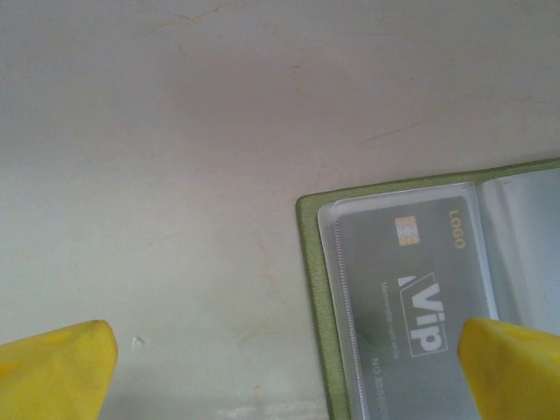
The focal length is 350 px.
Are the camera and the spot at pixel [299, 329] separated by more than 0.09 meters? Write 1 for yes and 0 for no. 1
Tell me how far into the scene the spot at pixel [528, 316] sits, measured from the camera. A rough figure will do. roughly 0.14 meters
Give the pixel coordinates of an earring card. I can't tell, because I don't see any earring card.
